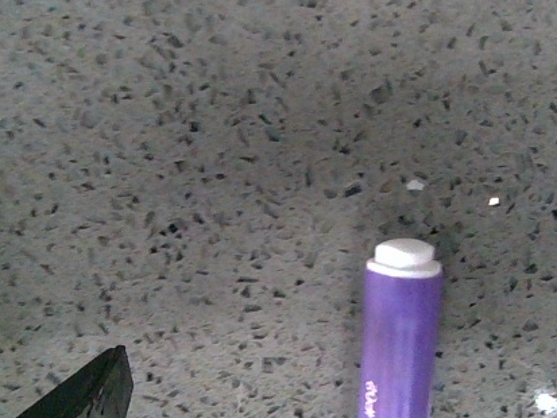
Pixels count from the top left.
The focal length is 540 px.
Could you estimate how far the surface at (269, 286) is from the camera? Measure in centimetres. 12.1
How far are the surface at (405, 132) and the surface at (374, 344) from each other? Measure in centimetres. 4.6
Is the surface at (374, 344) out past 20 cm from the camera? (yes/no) no
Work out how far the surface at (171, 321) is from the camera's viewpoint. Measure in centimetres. 12.2
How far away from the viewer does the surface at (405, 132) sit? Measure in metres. 0.118
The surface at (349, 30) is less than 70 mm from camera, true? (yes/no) no
